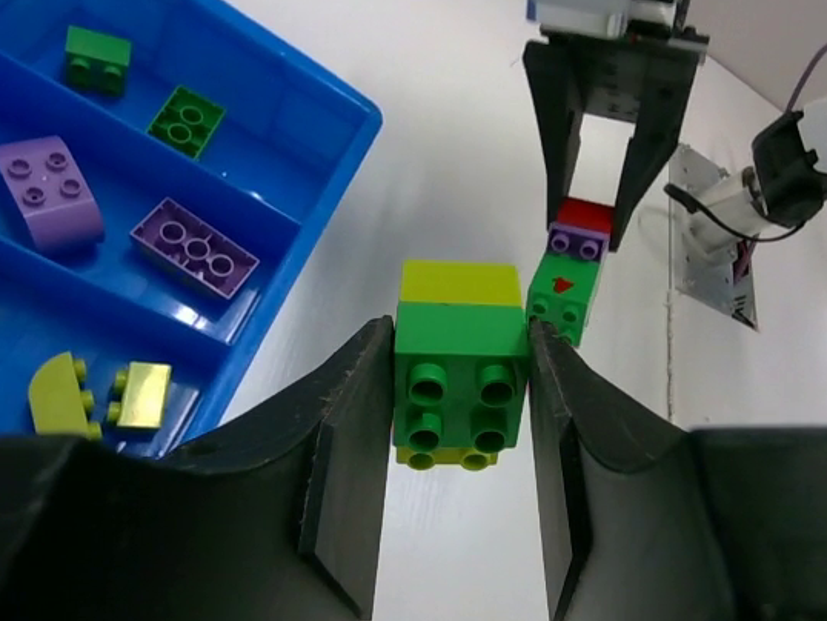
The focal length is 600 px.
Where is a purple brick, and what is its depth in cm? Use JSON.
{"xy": [39, 168], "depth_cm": 30.0}
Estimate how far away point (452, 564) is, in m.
0.383
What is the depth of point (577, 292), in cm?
30.9
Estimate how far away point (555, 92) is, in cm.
30.8
